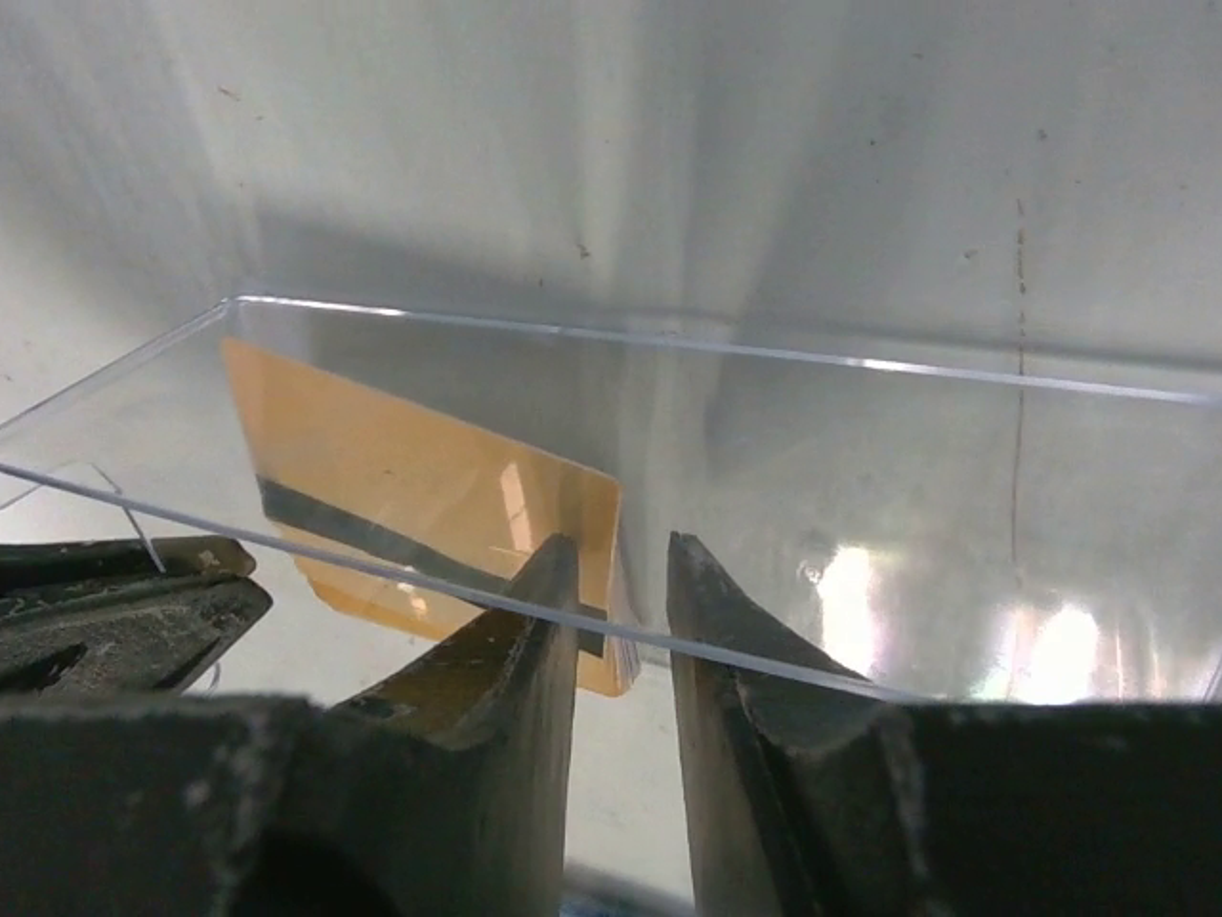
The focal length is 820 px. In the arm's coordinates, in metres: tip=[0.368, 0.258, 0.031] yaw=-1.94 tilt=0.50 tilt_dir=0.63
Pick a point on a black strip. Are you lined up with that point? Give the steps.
Black strip: pixel (384, 539)
Where the gripper would land: (654, 509)
Gap right in the image ≈ -0.061 m
Gap up in the image ≈ -0.023 m
Image right, in the arm's axes = (cos(yaw), sin(yaw)) = (cos(-1.94), sin(-1.94)) = (-0.361, -0.933)
Image up, in the arm's axes = (-sin(yaw), cos(yaw)) = (0.933, -0.361)
Move = gap right * image right + gap up * image up = -0.061 * (-0.361, -0.933) + (-0.023) * (0.933, -0.361) = (0.001, 0.065) m
Target = tip + move = (0.368, 0.258) + (0.001, 0.065) = (0.369, 0.323) m
Length of the move = sqrt(0.001^2 + 0.065^2) = 0.065 m
Lined up (within 0.02 m)? 0.065 >= 0.02, so no
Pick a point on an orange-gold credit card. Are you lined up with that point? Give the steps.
Orange-gold credit card: pixel (401, 488)
Where the gripper would land: (654, 509)
Gap right in the image ≈ -0.055 m
Gap up in the image ≈ -0.007 m, after correcting for the viewing angle (in raw pixels, the point is above the landing spot)
Image right, in the arm's axes = (cos(yaw), sin(yaw)) = (cos(-1.94), sin(-1.94)) = (-0.361, -0.933)
Image up, in the arm's axes = (-sin(yaw), cos(yaw)) = (0.933, -0.361)
Move = gap right * image right + gap up * image up = -0.055 * (-0.361, -0.933) + (-0.007) * (0.933, -0.361) = (0.013, 0.054) m
Target = tip + move = (0.368, 0.258) + (0.013, 0.054) = (0.381, 0.312) m
Length of the move = sqrt(0.013^2 + 0.054^2) = 0.056 m
Lined up (within 0.02 m)? 0.056 >= 0.02, so no
